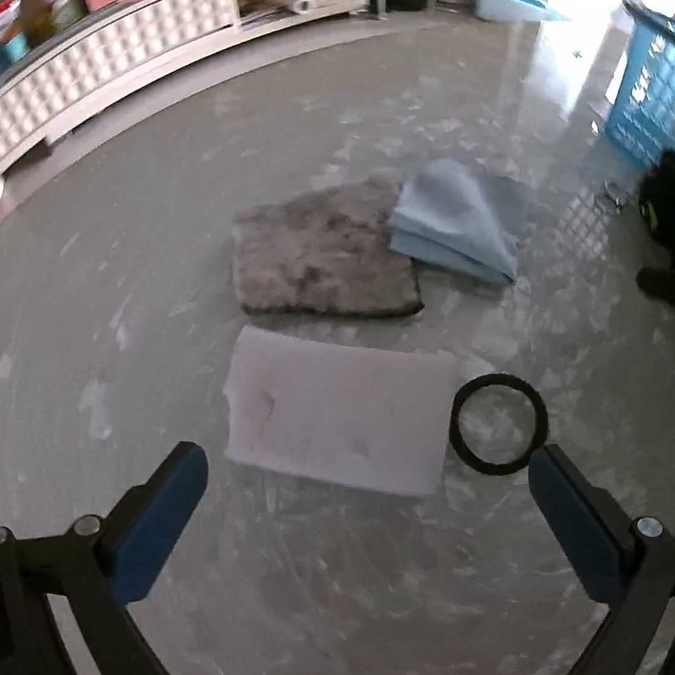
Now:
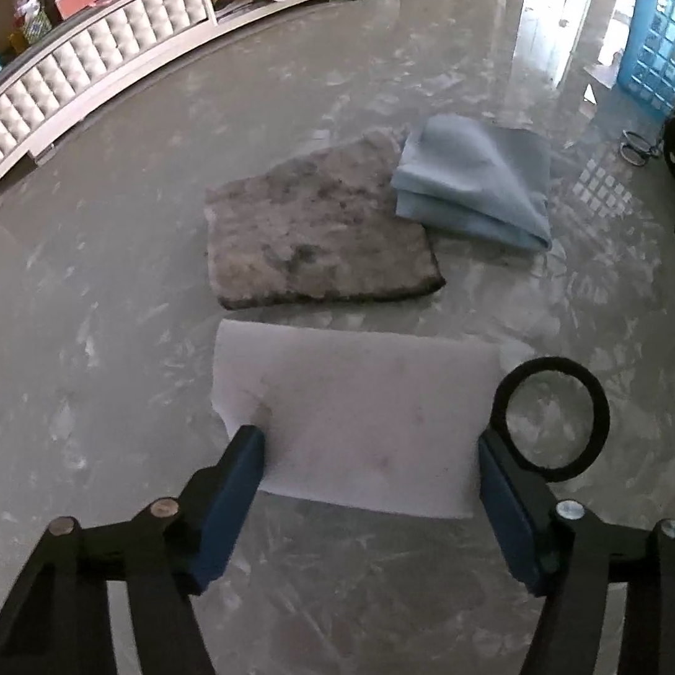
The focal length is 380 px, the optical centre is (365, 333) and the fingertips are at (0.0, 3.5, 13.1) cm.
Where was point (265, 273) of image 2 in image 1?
[281, 287]
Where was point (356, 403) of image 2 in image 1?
[345, 396]
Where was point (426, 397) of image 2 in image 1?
[399, 399]
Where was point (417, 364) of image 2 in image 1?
[393, 374]
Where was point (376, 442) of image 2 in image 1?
[357, 433]
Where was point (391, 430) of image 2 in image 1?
[370, 424]
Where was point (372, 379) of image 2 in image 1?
[357, 383]
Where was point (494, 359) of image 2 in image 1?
[454, 373]
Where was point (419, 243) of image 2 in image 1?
[406, 273]
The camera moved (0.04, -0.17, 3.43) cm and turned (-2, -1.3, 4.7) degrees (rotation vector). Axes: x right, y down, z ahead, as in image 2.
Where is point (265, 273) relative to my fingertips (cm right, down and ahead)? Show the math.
In image 1: (281, 287)
Lens distortion: small
Corrected for the turn = (281, 287) rotated by (2, 1.3, -4.7) degrees = (286, 280)
Shift in x = 286 - 265 = 21 px
Pixels from centre = 286 - 365 = -79 px
Depth = (focal length · move right - pixels from centre · move ahead) / shift = (380 · 0.04 - (-79) · 3.43) / 21 = (15.2 - (-270.97)) / 21 = 286.17 / 21 = 13.6 cm
Right of the camera = (x - centre x) · depth / focal length = (265 - 365) · 13.6 / 380 = -3.6 cm
Down from the camera = (y - centre y) · depth / focal length = (273 - 333) · 13.6 / 380 = -2.1 cm
From the fingertips = (right, down, depth) - fingertips = (-3.6, -2.1, 13.6) - (0.0, 3.5, 13.1) = (-3.6, -5.6, 0.5) cm
Is that point where the fingertips would close? no
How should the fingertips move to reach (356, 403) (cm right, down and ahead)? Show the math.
In image 1: (345, 396)
Lens distortion: small
Corrected for the turn = (345, 396) rotated by (2, 1.3, -4.7) degrees = (358, 383)
Shift in y = 383 - 403 = -20 px
Pixels from centre = 383 - 333 = 50 px
Depth = (focal length · move down - pixels from centre · move ahead) / shift = (380 · (-0.17) - 50 · 3.43) / (-20) = (-64.6 - 171.5) / (-20) = -236.1 / (-20) = 11.8 cm
Right of the camera = (x - centre x) · depth / focal length = (356 - 365) · 11.8 / 380 = -0.3 cm
Down from the camera = (y - centre y) · depth / focal length = (403 - 333) · 11.8 / 380 = 2.2 cm
From the fingertips = (right, down, depth) - fingertips = (-0.3, 2.2, 11.8) - (0.0, 3.5, 13.1) = (-0.3, -1.3, -1.3) cm
Is that point where the fingertips would close? maybe
